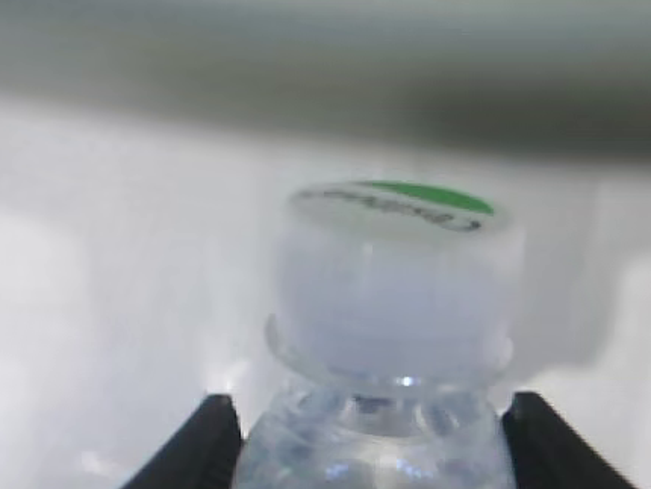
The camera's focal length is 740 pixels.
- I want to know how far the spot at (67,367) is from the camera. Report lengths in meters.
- 0.141 m
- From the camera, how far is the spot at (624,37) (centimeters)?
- 10.9 cm
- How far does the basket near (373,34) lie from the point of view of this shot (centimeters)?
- 11.4 cm
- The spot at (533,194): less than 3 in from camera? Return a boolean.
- False
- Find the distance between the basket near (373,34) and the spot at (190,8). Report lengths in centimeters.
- 2.8 cm
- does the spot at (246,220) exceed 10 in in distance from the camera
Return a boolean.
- False
